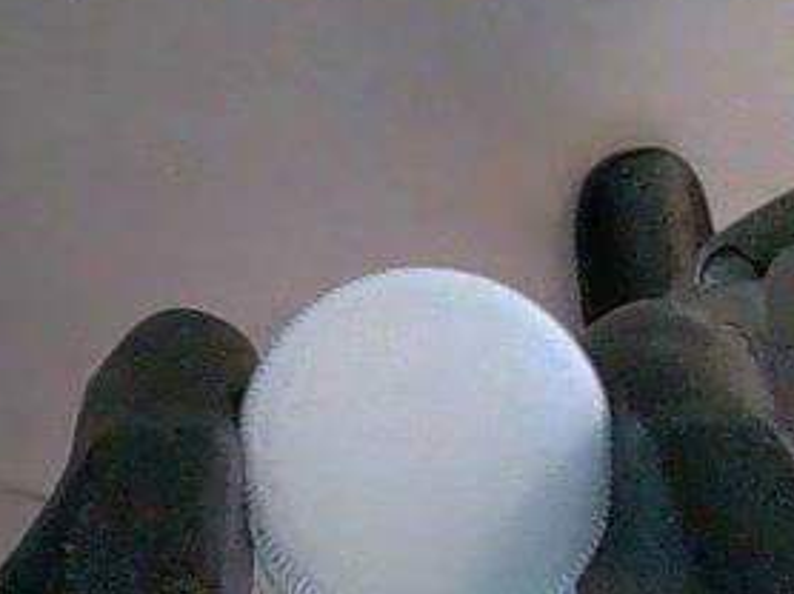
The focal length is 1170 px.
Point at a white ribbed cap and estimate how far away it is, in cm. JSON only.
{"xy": [424, 466], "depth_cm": 8.3}
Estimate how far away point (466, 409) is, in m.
0.08
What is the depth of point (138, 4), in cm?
60.7
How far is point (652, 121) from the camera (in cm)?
59.6
